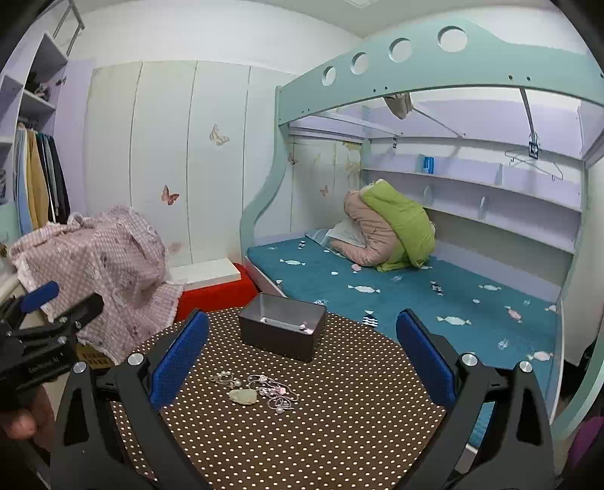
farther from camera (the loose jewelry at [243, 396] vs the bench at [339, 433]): loose jewelry
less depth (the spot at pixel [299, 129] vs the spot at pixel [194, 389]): spot at pixel [194, 389]
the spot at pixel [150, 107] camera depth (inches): 41.6
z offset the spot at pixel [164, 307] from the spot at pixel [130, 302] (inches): 10.5
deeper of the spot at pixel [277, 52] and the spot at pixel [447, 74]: spot at pixel [277, 52]
